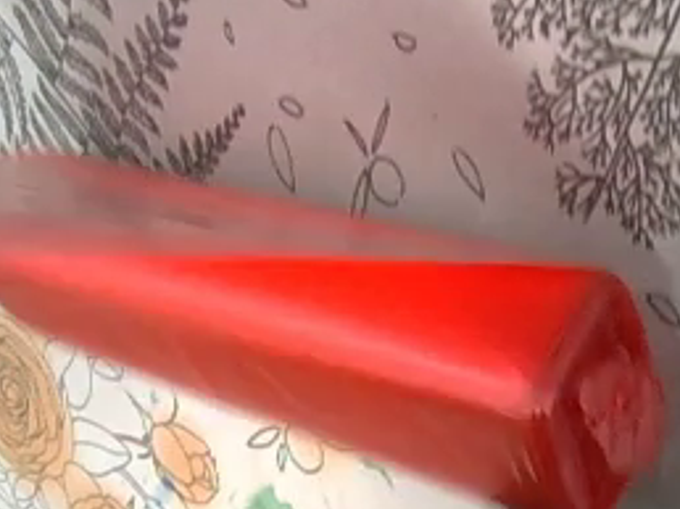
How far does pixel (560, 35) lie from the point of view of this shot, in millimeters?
128 millimeters
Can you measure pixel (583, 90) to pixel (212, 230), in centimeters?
6.0 centimeters
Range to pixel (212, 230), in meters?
0.159 meters
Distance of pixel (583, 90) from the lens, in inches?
5.0 inches
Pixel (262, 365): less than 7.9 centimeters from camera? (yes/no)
no
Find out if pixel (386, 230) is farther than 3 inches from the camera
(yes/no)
yes
